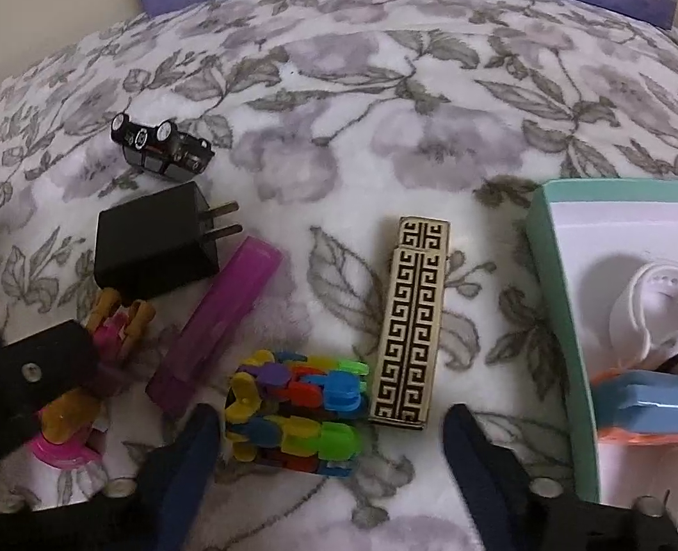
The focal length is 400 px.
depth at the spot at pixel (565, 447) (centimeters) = 11.9
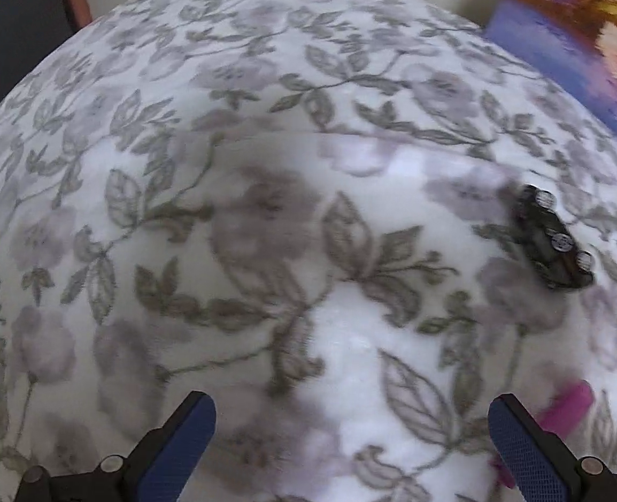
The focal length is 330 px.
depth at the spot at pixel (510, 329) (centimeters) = 15.4
